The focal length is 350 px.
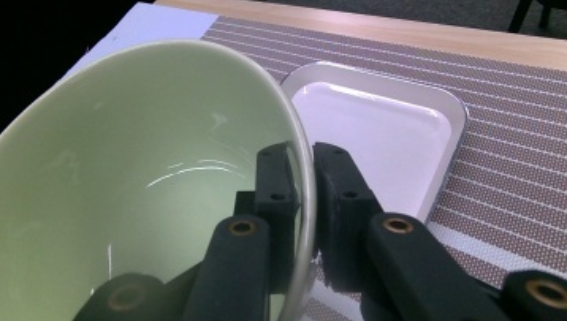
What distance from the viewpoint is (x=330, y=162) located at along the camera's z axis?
0.306 feet

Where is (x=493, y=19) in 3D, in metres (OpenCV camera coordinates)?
(0.718, -0.484, 1.184)

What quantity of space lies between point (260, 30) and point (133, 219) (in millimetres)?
273

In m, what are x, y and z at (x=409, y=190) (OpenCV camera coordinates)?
(0.087, 0.021, 0.243)

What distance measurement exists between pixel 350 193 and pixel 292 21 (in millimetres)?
367

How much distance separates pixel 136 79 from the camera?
0.539ft

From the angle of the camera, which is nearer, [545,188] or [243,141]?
[243,141]

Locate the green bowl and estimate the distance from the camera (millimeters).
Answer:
(116, 200), 184 millimeters

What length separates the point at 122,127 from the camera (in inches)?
6.91

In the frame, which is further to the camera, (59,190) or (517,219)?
(517,219)

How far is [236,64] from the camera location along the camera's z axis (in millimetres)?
129

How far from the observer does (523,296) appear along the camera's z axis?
0.056 metres

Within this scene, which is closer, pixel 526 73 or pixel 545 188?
pixel 545 188

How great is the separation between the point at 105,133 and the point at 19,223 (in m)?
0.057

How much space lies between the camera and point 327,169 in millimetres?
89

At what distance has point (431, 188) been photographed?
234 mm

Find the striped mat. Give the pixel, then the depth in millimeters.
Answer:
[536,120], 248 millimeters

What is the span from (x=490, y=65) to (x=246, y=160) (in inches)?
8.97

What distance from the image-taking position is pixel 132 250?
0.592ft
